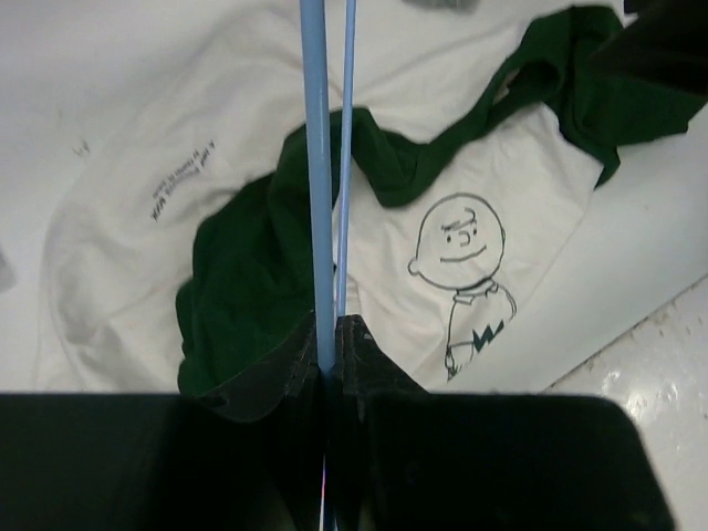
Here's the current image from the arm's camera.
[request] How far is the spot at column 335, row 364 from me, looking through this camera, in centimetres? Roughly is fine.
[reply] approximately 10 cm
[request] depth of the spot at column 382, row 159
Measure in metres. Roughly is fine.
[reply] approximately 0.33 m
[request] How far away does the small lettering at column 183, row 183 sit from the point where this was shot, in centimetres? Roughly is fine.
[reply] approximately 39 cm
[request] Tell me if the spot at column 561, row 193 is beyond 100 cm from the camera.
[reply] no
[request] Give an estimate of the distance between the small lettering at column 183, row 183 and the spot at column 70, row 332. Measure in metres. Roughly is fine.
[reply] approximately 0.16 m
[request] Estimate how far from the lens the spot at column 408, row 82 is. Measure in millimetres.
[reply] approximately 396 mm
